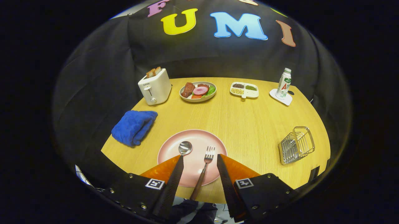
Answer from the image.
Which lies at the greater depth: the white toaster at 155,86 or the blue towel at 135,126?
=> It would be the white toaster.
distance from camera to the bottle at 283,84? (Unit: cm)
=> The camera is 39.1 cm from the bottle at 283,84.
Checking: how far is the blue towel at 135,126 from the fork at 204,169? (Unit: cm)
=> Roughly 28.7 cm in a straight line.
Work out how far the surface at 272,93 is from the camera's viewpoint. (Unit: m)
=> About 0.500 m from the camera.
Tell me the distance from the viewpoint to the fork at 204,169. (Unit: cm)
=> 23.0 cm or so.
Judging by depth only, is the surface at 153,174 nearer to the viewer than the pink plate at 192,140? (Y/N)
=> Y
